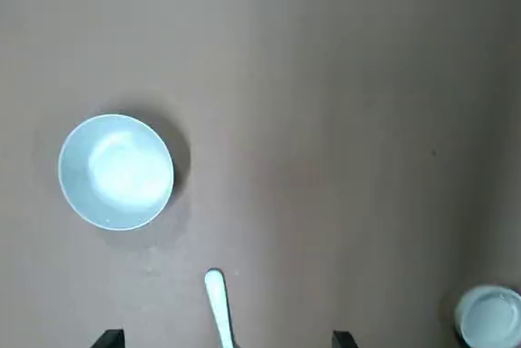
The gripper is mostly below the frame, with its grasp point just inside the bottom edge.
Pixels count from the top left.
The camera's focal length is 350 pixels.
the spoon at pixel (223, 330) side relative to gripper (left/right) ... left
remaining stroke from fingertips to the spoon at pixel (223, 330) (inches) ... 10.4
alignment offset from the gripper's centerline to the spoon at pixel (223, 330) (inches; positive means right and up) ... (-1.1, -4.7)
